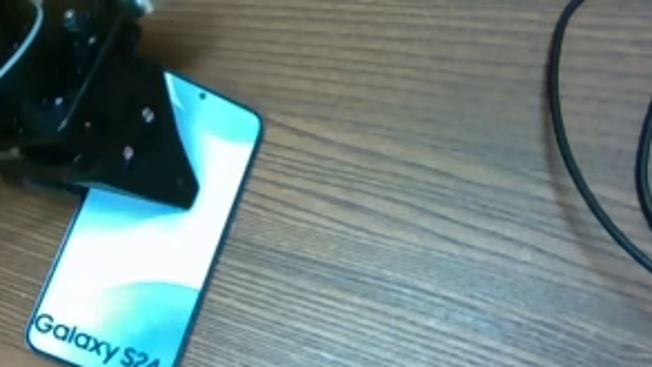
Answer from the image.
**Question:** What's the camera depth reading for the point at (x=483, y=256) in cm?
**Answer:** 37.3 cm

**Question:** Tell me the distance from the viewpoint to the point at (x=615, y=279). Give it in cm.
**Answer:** 37.0 cm

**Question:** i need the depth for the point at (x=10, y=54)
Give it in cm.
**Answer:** 26.3 cm

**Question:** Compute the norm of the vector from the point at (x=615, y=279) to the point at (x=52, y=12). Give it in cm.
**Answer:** 28.3 cm

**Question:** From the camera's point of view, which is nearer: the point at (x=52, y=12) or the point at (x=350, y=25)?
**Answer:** The point at (x=52, y=12)

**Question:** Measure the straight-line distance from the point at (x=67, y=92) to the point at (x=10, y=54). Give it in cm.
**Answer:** 2.8 cm

